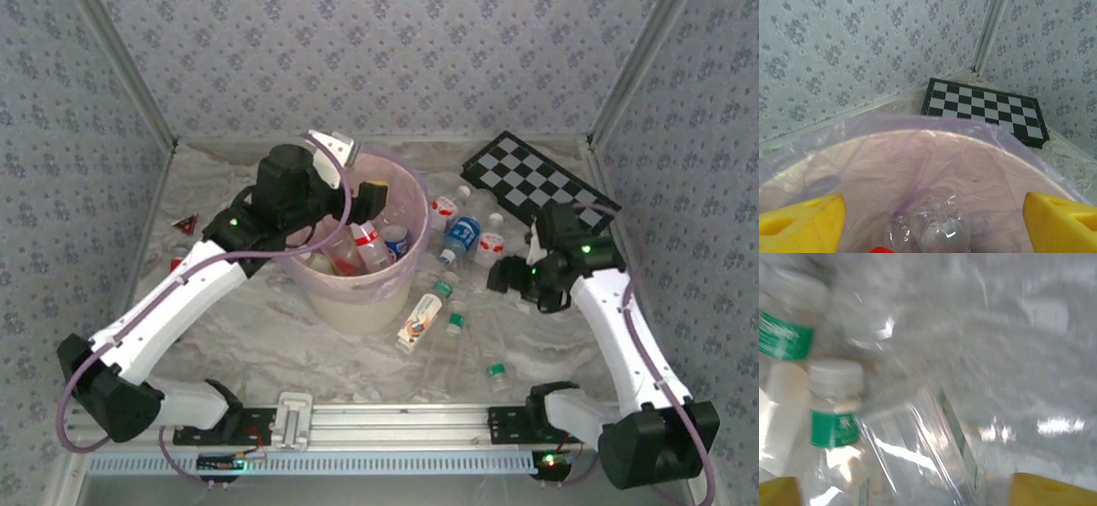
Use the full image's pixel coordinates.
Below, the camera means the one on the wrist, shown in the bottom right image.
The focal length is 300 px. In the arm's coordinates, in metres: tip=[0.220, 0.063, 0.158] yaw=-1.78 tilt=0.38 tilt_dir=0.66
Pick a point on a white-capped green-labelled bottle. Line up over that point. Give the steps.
White-capped green-labelled bottle: pixel (833, 422)
Going straight down, the gripper lands at: (958, 386)
Error right in the picture ≈ -0.083 m
Error up in the picture ≈ -0.021 m
Picture right, in the arm's axes = (cos(yaw), sin(yaw)) = (cos(-1.78), sin(-1.78)) = (-0.208, -0.978)
Picture up, in the arm's axes = (-sin(yaw), cos(yaw)) = (0.978, -0.208)
Move = error right * picture right + error up * picture up = -0.083 * (-0.208, -0.978) + (-0.021) * (0.978, -0.208) = (-0.003, 0.086) m
Target = tip + move = (0.220, 0.063) + (-0.003, 0.086) = (0.217, 0.149) m
Distance to move = sqrt((-0.003)^2 + 0.086^2) = 0.086 m
Lined up before moving (within 0.02 m)? 0.086 >= 0.02, so no
